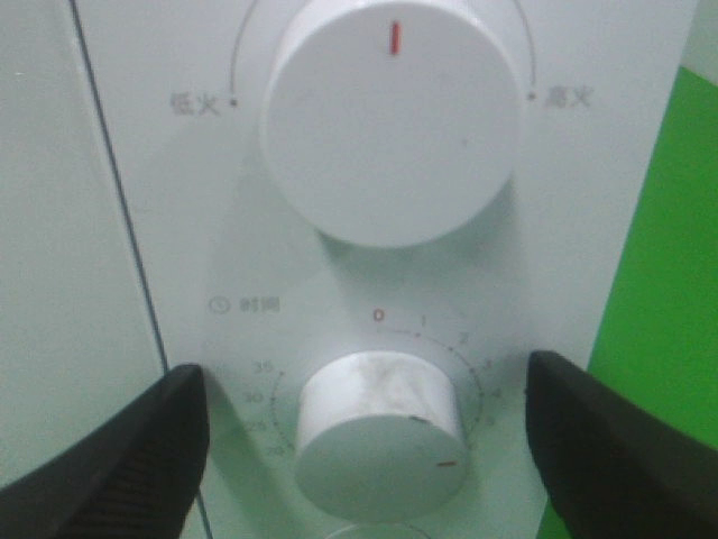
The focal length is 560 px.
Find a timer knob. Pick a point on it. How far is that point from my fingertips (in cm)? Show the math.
Where the fingertips would meet: at (361, 395), depth ≈ 12.0 cm
Timer knob: at (380, 431), depth ≈ 11.1 cm
Ahead = object depth - fingertip depth = 11.1 - 12.0 = -0.9 cm
Right of the fingertips ≈ 0.4 cm
Down from the fingertips ≈ 0.5 cm
Straight-line distance = √(ahead² + right² + down²) = √((-0.9)² + 0.4² + 0.5²) = 1.1 cm
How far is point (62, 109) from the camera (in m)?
0.092
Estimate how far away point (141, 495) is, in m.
0.087
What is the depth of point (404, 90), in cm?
7.5
